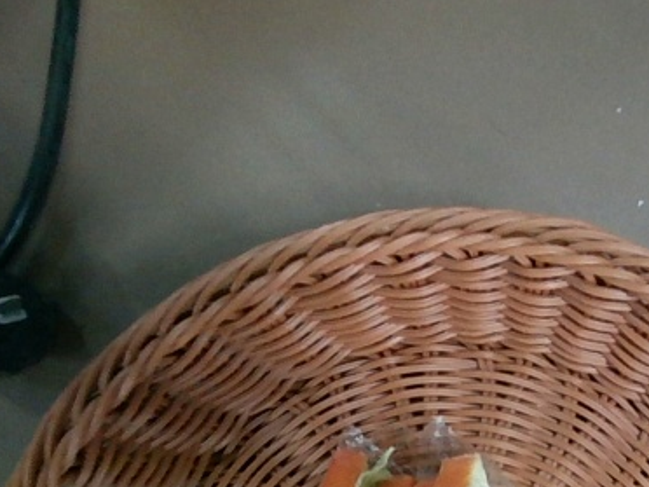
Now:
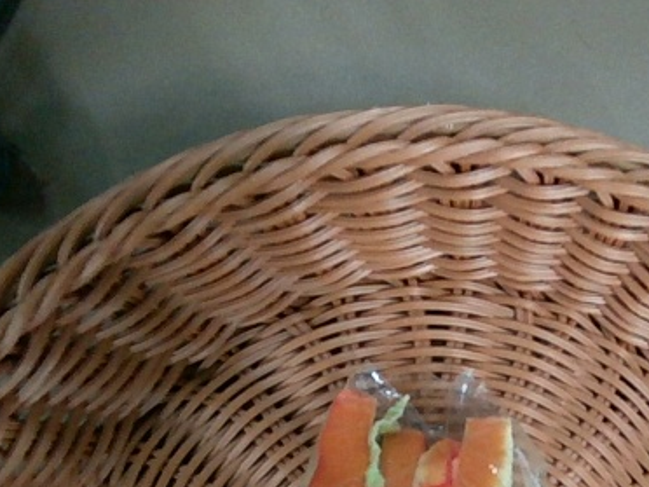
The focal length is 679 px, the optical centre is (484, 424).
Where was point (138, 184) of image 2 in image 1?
[152, 317]
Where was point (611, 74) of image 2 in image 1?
[527, 150]
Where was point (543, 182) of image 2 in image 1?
[470, 256]
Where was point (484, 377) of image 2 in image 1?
[457, 422]
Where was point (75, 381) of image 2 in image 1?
[125, 480]
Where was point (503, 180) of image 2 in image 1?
[437, 261]
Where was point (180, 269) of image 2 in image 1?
[194, 377]
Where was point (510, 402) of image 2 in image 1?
[484, 439]
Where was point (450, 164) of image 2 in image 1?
[392, 257]
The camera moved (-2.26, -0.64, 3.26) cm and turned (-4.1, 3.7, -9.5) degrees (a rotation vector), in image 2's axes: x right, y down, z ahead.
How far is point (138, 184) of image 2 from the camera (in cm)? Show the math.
Same point in image 1: (152, 317)
Lens distortion: small
Without the rotation = (152, 317) rotated by (4.1, -3.7, 9.5) degrees = (117, 202)
Disparity in x = 117 − 138 = -21 px
Pixels from centre = 117 − 484 = -367 px
Depth = (focal length × move right − pixels from centre × move ahead) / disparity = (679 × (-2.26) − (-367) × 3.26) / (-21) = (-1534.54 − (-1196.42)) / (-21) = -338.12 / (-21) = 16.1 cm
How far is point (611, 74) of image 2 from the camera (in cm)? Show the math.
Same point in image 1: (527, 150)
Lens distortion: small
Without the rotation = (527, 150) rotated by (4.1, -3.7, 9.5) degrees = (534, 101)
Disparity in x = 534 − 611 = -77 px
Pixels from centre = 534 − 484 = 50 px
Depth = (focal length × move right − pixels from centre × move ahead) / disparity = (679 × (-2.26) − 50 × 3.26) / (-77) = (-1534.54 − 163) / (-77) = -1697.54 / (-77) = 22.0 cm
